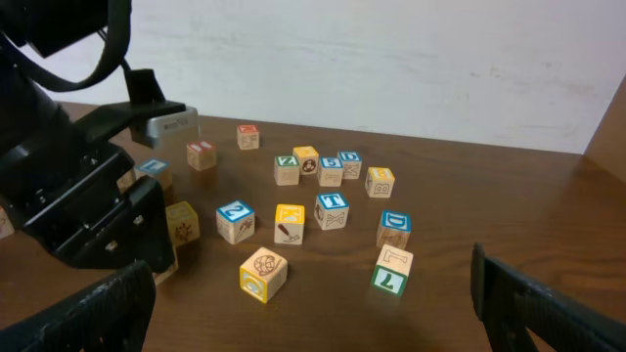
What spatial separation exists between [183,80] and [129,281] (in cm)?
56.6

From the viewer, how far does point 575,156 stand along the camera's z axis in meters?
0.626

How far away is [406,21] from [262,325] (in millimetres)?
500

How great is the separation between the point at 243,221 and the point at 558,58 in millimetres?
604

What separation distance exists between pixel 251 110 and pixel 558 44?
1.803 ft

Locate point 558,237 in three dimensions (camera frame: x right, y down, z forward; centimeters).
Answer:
(31.5, 7.9, 39.9)

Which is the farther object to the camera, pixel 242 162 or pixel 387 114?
pixel 387 114

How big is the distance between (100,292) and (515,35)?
0.659 meters

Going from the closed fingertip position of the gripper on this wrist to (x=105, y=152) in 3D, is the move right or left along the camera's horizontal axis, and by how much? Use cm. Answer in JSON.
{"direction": "left", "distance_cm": 12.6}

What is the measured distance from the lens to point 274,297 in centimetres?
28.2

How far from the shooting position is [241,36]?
53.8 centimetres

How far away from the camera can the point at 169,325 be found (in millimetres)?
251

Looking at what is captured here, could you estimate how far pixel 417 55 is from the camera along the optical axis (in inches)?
21.59

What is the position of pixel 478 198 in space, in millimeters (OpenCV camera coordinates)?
(245, 34, 460)

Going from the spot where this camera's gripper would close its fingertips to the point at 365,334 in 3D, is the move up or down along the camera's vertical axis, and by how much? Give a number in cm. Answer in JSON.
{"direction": "down", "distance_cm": 9.7}

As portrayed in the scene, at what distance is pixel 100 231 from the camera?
0.184 metres

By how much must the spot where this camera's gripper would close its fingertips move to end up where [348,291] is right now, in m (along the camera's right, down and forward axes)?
(0.036, 0.074, 0.201)

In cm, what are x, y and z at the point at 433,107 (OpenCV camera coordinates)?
(23.3, -12.7, 59.5)

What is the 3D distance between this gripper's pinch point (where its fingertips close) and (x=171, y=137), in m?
0.186

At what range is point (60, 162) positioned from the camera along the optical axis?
18.2 cm

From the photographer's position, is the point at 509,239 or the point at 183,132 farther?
the point at 509,239

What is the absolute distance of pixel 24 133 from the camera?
16.8 cm

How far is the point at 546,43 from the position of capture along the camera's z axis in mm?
536

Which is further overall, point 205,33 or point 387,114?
point 387,114

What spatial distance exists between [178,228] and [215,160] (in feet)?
0.534

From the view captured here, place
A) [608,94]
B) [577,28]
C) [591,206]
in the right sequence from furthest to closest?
[608,94], [577,28], [591,206]

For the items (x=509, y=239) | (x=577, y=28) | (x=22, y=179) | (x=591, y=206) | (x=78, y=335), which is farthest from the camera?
(x=577, y=28)
